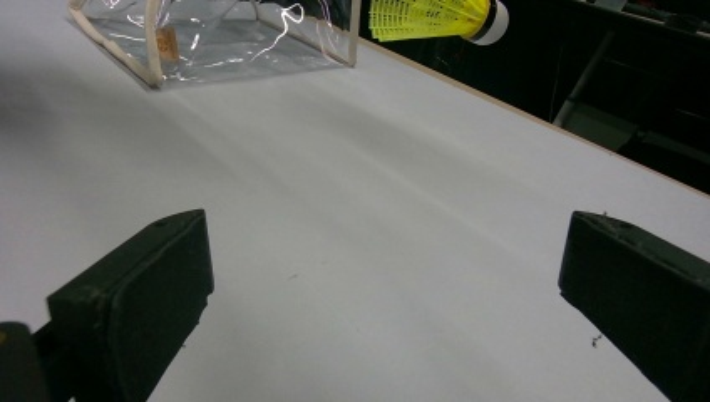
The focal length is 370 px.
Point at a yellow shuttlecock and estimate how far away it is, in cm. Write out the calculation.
Pixel: (402, 19)
Edges: (370, 22), (506, 22)
Span in the image = 506 − 370 = 136 px
Real span ≈ 8.5 cm
Distance from the camera = focal length × real span ÷ span in the image = 370 × 8.5 ÷ 136 = 23.1 cm
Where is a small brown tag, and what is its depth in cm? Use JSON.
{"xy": [166, 37], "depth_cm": 35.1}
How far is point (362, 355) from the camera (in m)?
0.159
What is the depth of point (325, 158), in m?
0.287
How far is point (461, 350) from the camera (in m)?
0.170
